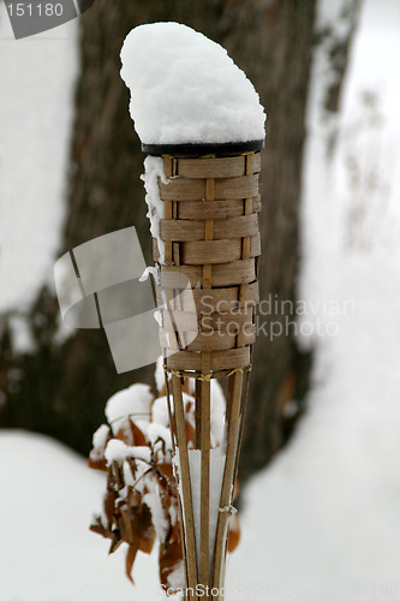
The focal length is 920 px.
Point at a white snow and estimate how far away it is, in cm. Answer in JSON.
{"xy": [187, 88], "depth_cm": 67.2}
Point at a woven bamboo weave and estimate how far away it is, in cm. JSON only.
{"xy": [210, 257], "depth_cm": 69.1}
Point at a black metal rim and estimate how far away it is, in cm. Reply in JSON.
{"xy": [203, 148], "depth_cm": 67.5}
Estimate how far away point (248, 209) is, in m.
0.703
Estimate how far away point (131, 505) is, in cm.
82.3
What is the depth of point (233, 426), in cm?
73.8
